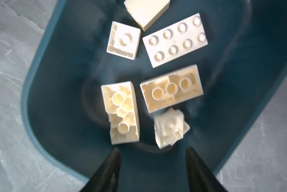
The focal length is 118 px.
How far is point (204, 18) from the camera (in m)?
0.14
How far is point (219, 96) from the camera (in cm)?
13.5
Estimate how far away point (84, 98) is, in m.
0.14
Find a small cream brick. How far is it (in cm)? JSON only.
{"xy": [171, 129], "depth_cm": 13.4}
